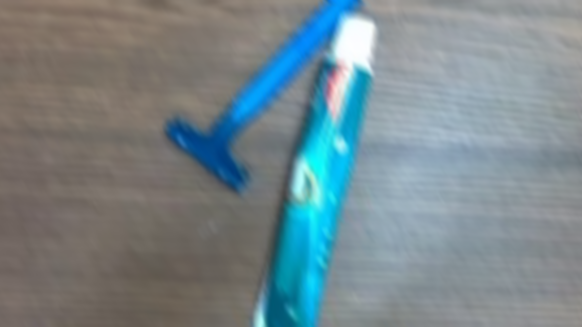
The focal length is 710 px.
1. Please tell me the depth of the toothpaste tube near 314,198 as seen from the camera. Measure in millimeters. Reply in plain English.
Somewhere near 292 millimeters.
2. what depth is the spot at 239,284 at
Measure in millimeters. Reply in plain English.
About 313 millimeters from the camera.
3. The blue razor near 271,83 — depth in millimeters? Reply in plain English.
The depth is 306 millimeters.
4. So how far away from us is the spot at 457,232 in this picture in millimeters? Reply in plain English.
I'd estimate 311 millimeters.
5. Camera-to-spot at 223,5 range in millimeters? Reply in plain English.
The spot at 223,5 sits about 322 millimeters away.
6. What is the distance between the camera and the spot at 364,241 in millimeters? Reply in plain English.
312 millimeters from the camera.
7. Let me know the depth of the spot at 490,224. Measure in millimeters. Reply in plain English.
310 millimeters from the camera.
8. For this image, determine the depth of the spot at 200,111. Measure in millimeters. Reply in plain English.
Around 319 millimeters.
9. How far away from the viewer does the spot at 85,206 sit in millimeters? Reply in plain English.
The camera is 318 millimeters from the spot at 85,206.
